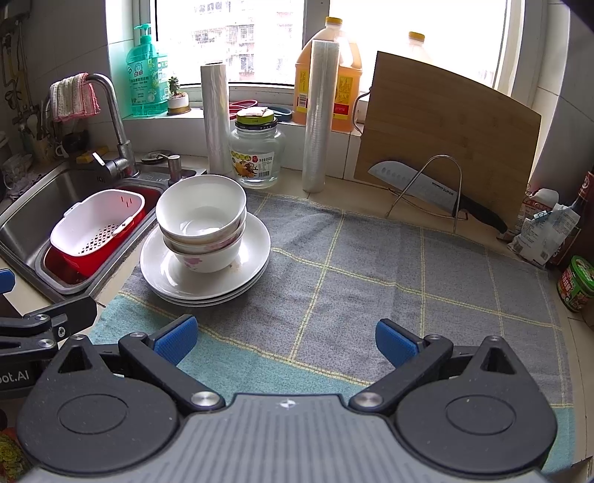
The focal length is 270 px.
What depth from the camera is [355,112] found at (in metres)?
0.510

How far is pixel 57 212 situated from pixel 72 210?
14.45 inches

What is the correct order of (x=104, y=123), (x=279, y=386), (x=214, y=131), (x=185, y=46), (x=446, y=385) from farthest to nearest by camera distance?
(x=104, y=123)
(x=185, y=46)
(x=214, y=131)
(x=279, y=386)
(x=446, y=385)

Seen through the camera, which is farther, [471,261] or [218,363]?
[471,261]

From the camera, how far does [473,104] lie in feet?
1.193

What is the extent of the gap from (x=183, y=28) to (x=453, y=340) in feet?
3.154

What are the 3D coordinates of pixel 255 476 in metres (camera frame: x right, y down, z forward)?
(-0.005, 0.035, 0.033)

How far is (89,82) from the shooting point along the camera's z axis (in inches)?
16.10

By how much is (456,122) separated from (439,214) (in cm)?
19.3

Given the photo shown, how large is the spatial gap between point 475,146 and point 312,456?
1.802ft

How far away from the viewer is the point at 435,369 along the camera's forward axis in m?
0.070

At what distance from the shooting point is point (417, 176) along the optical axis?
17.44 inches

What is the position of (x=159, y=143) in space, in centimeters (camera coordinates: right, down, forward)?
(-36.2, -31.3, 67.5)

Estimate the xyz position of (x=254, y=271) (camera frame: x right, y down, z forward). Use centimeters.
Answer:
(-4.2, 2.0, 34.6)

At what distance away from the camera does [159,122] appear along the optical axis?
627 mm

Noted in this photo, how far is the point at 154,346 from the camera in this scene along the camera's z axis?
92 mm

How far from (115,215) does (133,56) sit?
46.5 cm

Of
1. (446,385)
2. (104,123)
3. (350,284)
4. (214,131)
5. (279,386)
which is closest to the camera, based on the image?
(446,385)

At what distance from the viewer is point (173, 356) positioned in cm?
10.4

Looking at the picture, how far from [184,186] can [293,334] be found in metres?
0.238

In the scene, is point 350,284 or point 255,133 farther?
point 255,133

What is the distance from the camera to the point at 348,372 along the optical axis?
292 millimetres

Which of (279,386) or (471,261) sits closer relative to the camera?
(279,386)
